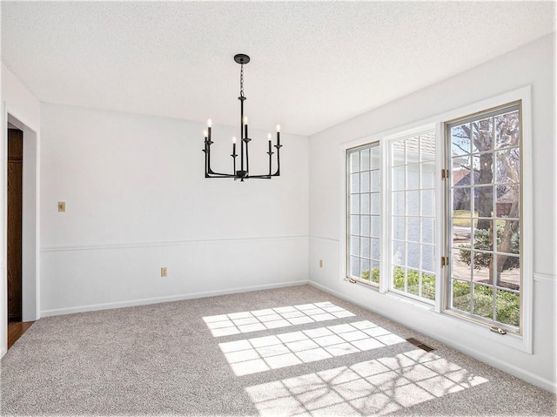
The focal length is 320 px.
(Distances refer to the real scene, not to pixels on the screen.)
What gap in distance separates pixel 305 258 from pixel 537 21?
13.3 ft

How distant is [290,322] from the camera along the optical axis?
3.58 meters

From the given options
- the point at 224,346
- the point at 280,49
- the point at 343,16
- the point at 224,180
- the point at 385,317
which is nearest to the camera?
the point at 343,16

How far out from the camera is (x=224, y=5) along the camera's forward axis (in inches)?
76.5

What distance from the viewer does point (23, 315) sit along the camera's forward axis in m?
3.57

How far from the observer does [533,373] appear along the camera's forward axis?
7.65 feet

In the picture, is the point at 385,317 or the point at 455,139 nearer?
the point at 455,139

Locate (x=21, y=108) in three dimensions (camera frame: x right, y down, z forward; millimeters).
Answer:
(-2555, -994, 3150)

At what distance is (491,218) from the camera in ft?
8.95

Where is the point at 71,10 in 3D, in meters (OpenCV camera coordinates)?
(-1.31, -1.26, 2.02)

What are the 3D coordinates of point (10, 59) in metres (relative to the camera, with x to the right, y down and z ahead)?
(-2.25, -1.25, 2.66)

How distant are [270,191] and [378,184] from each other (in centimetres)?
172

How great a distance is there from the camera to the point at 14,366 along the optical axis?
2545 millimetres

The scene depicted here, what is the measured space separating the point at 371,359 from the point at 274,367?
84 cm

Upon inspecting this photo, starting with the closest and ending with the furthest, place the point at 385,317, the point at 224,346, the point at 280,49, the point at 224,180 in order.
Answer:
the point at 280,49 → the point at 224,346 → the point at 385,317 → the point at 224,180

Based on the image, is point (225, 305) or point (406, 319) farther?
point (225, 305)

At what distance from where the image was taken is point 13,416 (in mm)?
1945

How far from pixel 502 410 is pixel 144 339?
2.95 meters

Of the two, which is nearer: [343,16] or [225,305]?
[343,16]

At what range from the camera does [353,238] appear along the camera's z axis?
14.6 feet

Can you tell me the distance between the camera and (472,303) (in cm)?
288

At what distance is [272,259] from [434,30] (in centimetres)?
371

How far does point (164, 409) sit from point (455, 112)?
3.31 m
